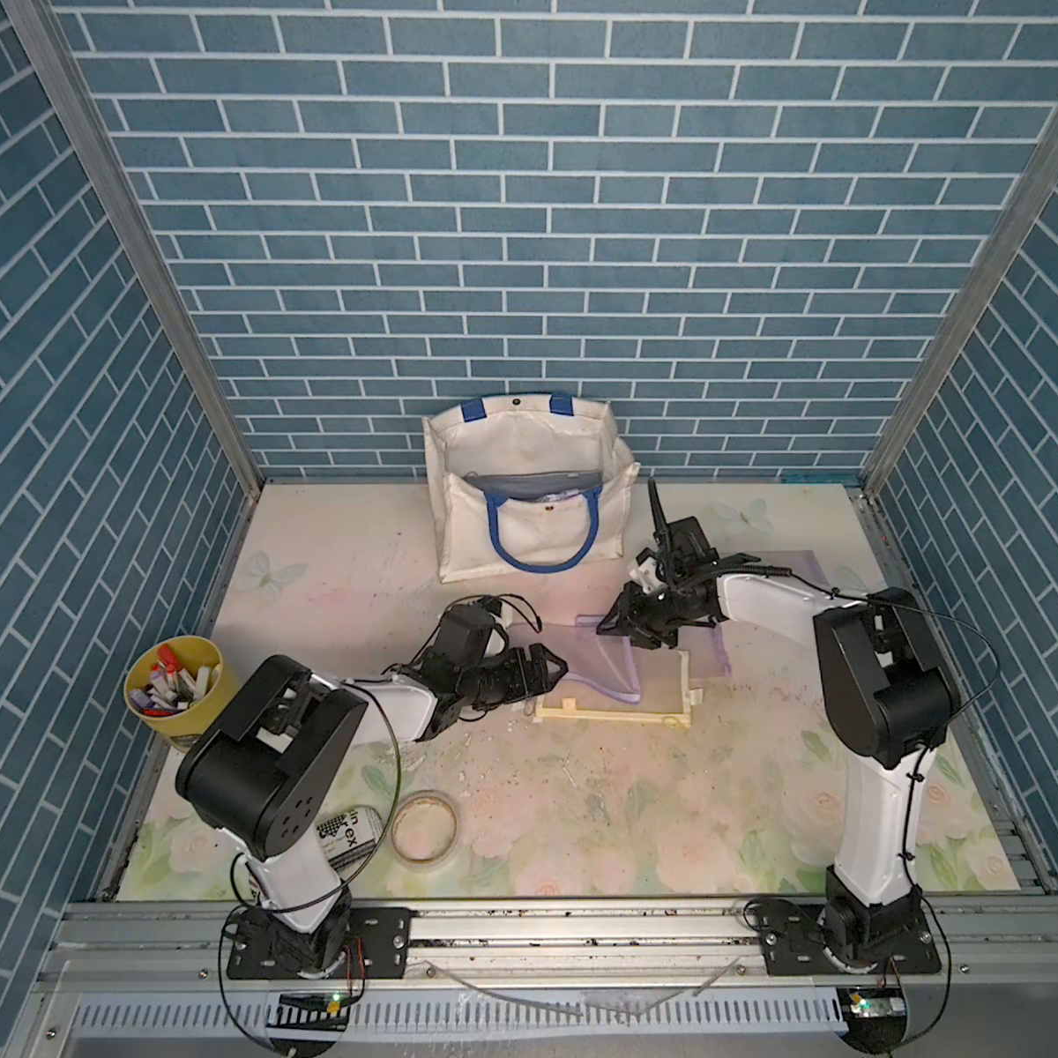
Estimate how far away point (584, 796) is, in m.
0.867
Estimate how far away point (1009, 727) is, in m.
0.926
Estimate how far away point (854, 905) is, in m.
0.659
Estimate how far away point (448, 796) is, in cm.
85.7
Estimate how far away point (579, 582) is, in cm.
108.3
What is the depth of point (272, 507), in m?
1.217
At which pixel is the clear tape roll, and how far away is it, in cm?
(423, 829), 83.5 cm
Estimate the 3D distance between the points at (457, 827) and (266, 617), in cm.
46.8
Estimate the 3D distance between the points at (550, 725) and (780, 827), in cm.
32.8
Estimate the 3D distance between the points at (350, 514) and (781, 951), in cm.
92.6
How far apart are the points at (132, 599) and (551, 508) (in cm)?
59.9
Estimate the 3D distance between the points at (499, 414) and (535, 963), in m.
0.760
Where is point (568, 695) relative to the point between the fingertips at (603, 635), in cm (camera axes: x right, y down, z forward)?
-5.5, 8.2, -3.7
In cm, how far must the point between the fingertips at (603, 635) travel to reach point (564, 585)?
12.9
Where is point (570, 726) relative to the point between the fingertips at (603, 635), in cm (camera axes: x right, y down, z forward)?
-5.2, 12.3, -5.1
